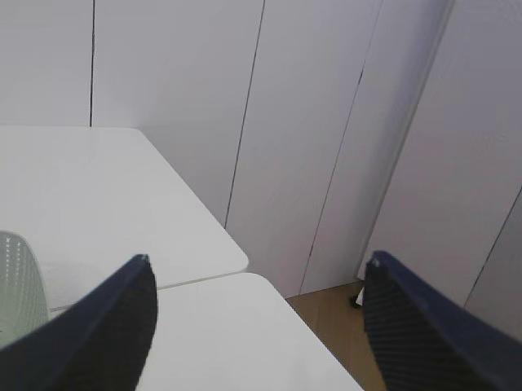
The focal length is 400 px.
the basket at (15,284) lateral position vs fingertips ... 22.1 centimeters left
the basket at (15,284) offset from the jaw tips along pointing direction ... 20.6 centimeters
